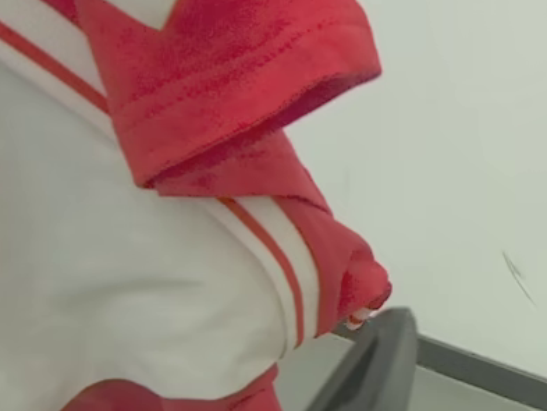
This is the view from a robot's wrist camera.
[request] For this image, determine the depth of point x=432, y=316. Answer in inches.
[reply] It's 27.6 in away.
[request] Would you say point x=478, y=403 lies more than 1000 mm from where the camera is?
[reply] no
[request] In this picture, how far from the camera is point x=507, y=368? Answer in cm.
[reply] That's 64.5 cm.
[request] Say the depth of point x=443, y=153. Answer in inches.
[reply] Roughly 23.8 in from the viewpoint.
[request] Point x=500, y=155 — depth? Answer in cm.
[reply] Maybe 55.5 cm.
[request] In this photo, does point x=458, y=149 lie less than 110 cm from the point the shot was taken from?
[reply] yes
